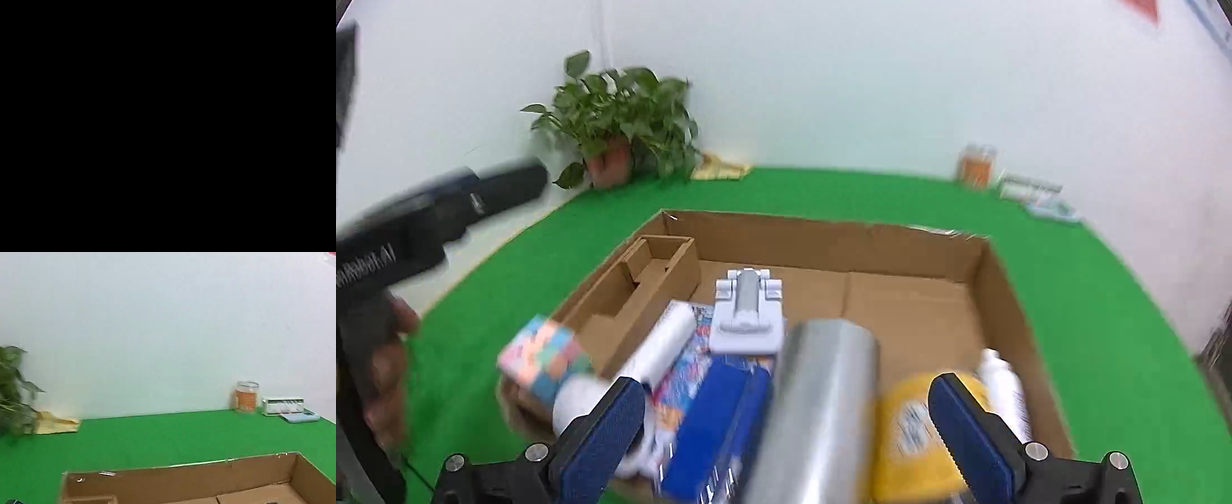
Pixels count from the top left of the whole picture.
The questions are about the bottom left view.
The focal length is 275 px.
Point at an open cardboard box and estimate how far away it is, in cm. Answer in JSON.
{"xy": [184, 474], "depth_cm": 43.9}
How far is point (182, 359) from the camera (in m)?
0.849
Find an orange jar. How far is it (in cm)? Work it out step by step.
Location: (247, 398)
Endpoints: (244, 412), (247, 381)
Span in the image = √((247 - 244)² + (412 - 381)²) = 31 px
True span ≈ 10.4 cm
Distance = focal length · true span / span in the image = 275 · 10.4 / 31 = 92.3 cm
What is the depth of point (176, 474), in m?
0.438
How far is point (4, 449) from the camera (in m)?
0.645
